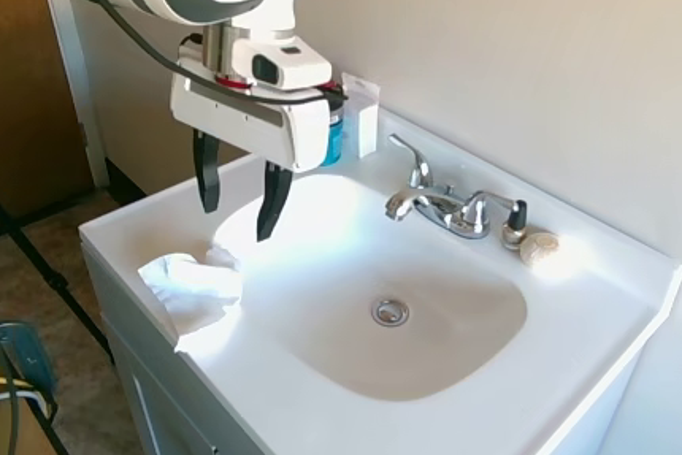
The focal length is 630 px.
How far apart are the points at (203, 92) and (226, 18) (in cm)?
15.2
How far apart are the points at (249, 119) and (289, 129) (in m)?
0.055
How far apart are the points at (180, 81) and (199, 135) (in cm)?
6.0
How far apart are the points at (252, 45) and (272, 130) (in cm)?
8.2
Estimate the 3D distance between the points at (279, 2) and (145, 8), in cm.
12.3
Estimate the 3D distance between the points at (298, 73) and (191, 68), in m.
0.152
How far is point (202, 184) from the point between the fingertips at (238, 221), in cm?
5.8
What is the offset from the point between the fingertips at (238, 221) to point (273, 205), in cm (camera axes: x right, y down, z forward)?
4.5, -2.0, -4.7
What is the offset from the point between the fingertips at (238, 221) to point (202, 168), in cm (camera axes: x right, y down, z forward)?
-4.0, -5.8, 0.1
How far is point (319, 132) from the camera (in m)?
0.594
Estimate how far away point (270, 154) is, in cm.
61.0
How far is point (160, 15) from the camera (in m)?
0.510
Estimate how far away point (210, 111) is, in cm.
65.1
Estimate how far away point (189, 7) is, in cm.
49.0
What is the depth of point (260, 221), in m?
0.651
